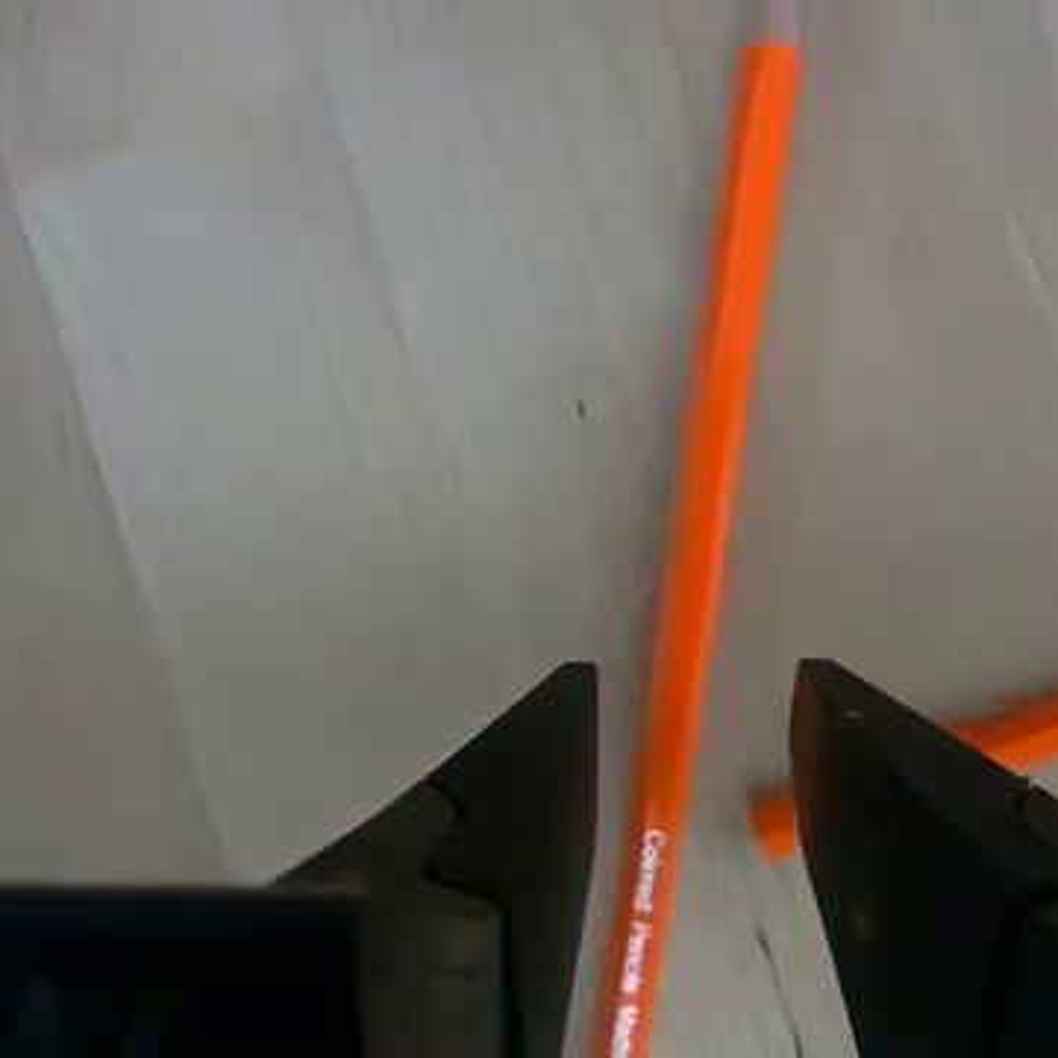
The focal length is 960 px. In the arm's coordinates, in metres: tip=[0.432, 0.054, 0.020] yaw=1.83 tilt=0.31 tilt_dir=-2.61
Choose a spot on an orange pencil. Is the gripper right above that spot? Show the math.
Orange pencil: at (700, 559)
Going straight down, the gripper lands at: (701, 672)
Gap right in the picture ≈ 0.000 m
Gap up in the picture ≈ 0.016 m
Picture right, in the arm's axes = (cos(yaw), sin(yaw)) = (cos(1.83), sin(1.83)) = (-0.256, 0.967)
Picture up, in the arm's axes = (-sin(yaw), cos(yaw)) = (-0.967, -0.256)
Move = gap right · picture right + gap up · picture up = 0.000 · (-0.256, 0.967) + 0.016 · (-0.967, -0.256) = (-0.015, -0.004) m
Goal = tip + move = (0.432, 0.054) + (-0.015, -0.004) = (0.417, 0.050) m
Distance to move = √((-0.015)² + (-0.004)²) = 0.016 m
Lined up (within 0.02 m)? 0.016 < 0.02, so yes
